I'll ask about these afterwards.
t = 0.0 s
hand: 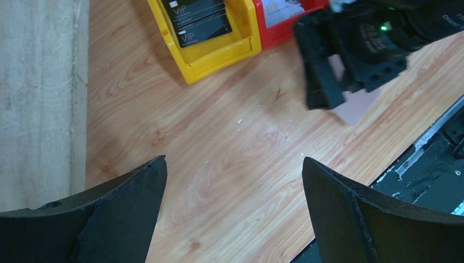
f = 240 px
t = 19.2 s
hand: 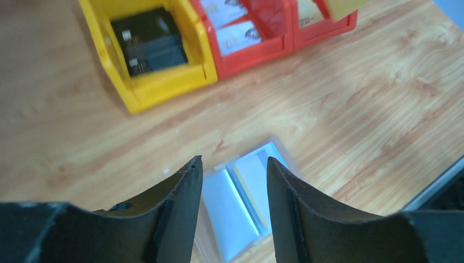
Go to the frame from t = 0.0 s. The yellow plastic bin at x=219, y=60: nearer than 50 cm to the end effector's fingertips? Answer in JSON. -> {"answer": true}
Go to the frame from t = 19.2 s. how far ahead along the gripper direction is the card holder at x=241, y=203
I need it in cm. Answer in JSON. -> {"answer_cm": 3.4}
